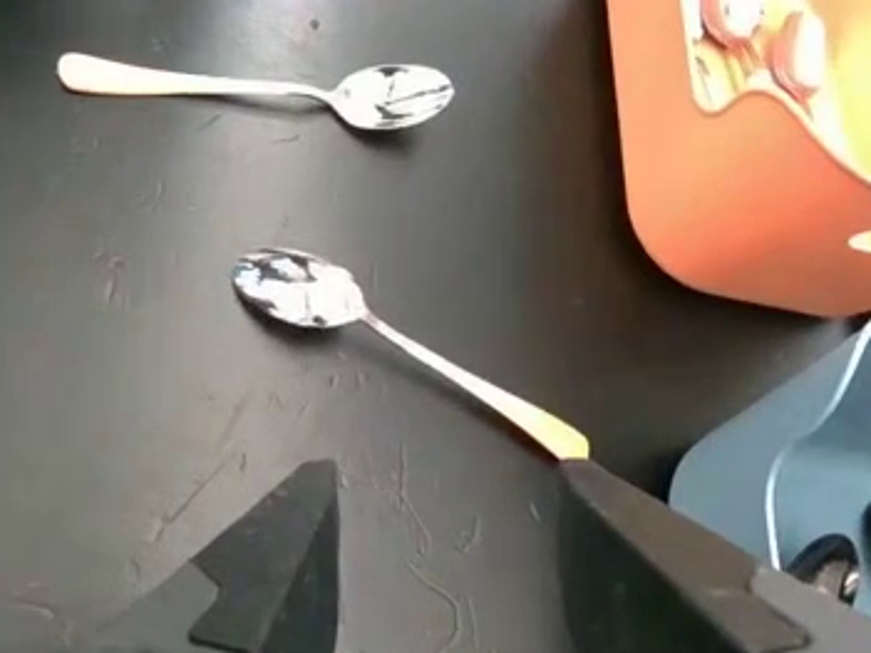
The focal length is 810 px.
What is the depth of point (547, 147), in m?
0.404
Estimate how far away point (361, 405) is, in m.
0.323
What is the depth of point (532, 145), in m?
0.401
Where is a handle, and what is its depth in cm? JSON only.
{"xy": [534, 420], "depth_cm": 33.9}
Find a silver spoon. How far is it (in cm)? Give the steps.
Location: (385, 98)
Edge pixels: (64, 86), (449, 100)
Size in the image = √((449 - 64)² + (100 - 86)²) = 385 px
True size ≈ 16.5 cm
Depth = focal length × true size / size in the image = 810 × 16.5 / 385 = 34.7 cm
